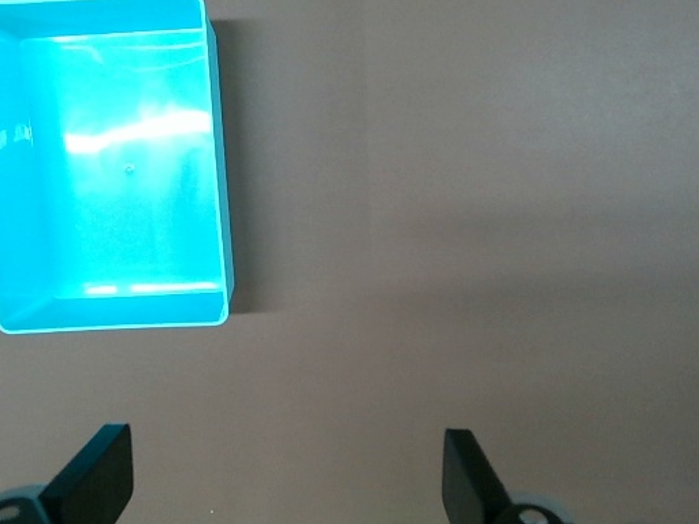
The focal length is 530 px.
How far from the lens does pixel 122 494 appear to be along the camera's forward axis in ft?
0.464

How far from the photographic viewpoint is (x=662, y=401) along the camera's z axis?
686mm

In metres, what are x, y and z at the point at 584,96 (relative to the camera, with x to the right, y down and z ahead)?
(0.267, -0.188, 0.613)

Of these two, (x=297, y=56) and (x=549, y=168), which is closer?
(x=297, y=56)

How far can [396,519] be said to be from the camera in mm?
695

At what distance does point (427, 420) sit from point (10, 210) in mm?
549

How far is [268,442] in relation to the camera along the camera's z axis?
666 millimetres

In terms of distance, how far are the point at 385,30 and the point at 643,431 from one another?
589mm

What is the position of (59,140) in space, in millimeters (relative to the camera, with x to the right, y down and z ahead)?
(-332, -139, 585)

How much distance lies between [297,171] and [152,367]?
11.74 inches

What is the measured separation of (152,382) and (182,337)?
0.071 metres

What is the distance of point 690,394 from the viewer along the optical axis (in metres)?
0.686

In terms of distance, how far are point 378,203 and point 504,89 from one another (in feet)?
0.625

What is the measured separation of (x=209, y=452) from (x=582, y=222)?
536 mm

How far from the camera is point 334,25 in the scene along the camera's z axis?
22.95 inches

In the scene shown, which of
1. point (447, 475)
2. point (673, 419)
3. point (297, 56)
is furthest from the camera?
point (673, 419)

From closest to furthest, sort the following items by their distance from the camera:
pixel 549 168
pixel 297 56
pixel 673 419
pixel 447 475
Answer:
pixel 447 475
pixel 297 56
pixel 549 168
pixel 673 419

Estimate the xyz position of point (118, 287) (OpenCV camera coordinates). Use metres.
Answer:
(-0.277, 0.031, 0.619)

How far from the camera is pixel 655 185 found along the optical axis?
0.636 meters

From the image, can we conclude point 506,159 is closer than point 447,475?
No

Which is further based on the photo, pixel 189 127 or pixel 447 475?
pixel 189 127

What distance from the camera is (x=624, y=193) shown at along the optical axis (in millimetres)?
636

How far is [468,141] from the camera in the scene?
24.20 inches
